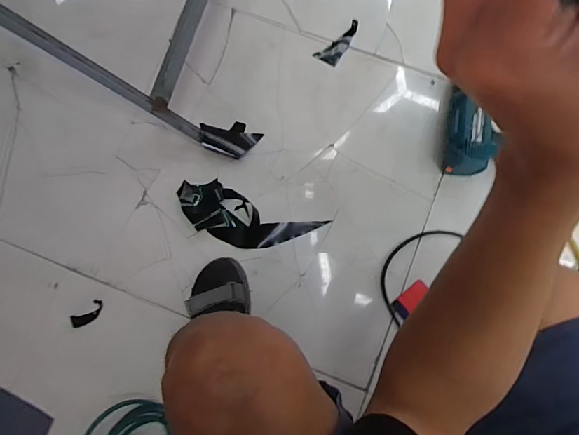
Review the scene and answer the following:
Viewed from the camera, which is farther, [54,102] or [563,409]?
[54,102]

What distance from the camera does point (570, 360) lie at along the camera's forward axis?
0.410 meters

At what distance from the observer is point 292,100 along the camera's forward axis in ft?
2.516

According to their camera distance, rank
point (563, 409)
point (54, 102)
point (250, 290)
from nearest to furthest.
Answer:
1. point (563, 409)
2. point (250, 290)
3. point (54, 102)

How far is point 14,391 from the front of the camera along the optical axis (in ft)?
2.416

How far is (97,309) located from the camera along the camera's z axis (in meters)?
0.718

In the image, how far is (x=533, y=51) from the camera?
126mm

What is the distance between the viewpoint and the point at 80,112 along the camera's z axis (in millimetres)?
834

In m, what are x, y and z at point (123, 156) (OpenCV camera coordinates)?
(-0.336, -0.124, 0.793)

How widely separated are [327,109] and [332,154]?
0.096 m

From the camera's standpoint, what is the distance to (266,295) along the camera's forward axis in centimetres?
71.7

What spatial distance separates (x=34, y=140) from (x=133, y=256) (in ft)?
0.950

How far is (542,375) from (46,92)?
943 millimetres

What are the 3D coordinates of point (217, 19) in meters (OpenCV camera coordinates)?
(-0.145, -0.397, 0.788)

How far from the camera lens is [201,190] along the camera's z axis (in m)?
0.730

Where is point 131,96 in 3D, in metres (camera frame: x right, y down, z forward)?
(-0.255, -0.195, 0.630)

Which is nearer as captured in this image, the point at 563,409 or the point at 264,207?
the point at 563,409

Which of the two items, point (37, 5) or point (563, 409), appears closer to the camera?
point (563, 409)

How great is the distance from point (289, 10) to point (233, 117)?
25.6 centimetres

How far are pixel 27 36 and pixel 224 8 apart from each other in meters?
0.416

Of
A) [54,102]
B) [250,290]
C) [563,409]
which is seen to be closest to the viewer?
[563,409]

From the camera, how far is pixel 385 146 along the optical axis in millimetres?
756

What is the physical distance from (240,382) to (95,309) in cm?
58.5
